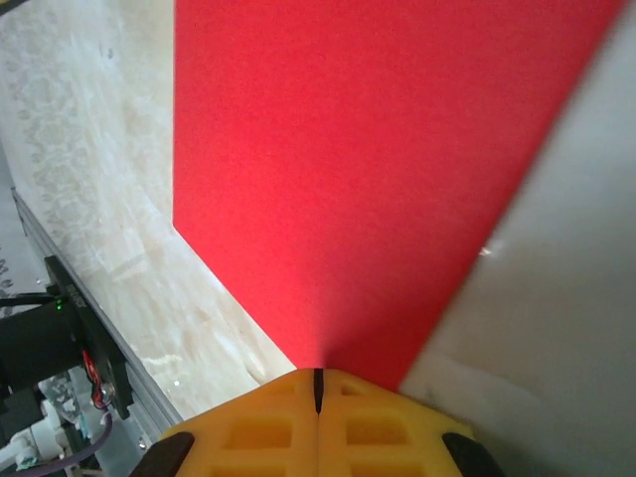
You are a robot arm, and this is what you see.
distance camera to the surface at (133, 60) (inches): 5
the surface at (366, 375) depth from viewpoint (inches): 3
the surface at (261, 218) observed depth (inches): 4
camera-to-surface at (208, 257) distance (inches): 5
